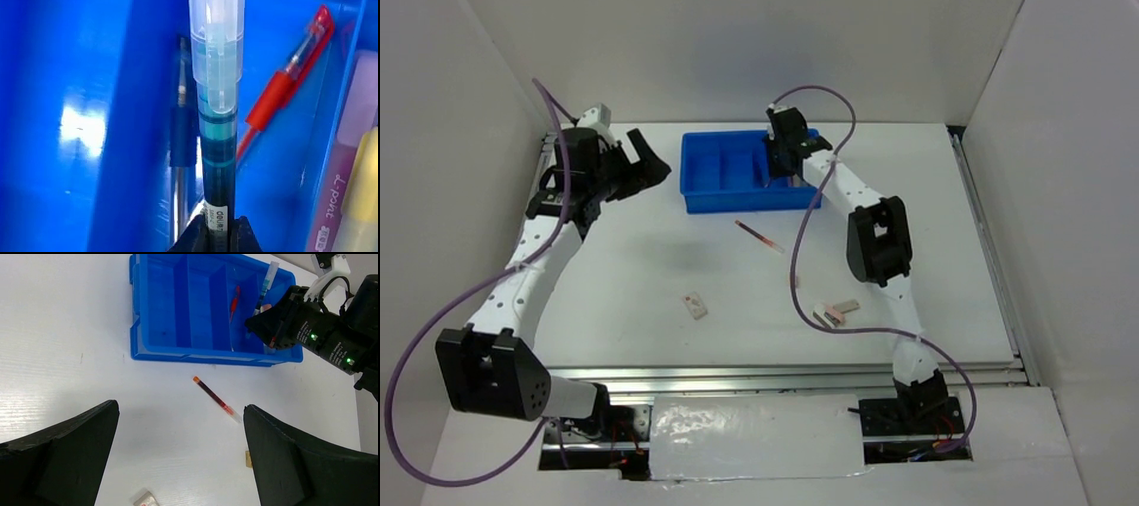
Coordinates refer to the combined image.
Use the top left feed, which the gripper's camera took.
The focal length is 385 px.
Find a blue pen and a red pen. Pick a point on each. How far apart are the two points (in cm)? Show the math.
Blue pen: pixel (179, 131), depth ≈ 19.5 cm
Red pen: pixel (291, 77), depth ≈ 18.3 cm
Offset across the image ≈ 6.0 cm
Depth offset = 19.5 - 18.3 = 1.2 cm
Straight-line distance = √(offset across the image² + depth offset²) = √(6.0² + 1.2²) = 6.1 cm
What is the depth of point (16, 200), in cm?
21.1
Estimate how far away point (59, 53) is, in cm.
20.1
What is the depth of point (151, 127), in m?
0.189
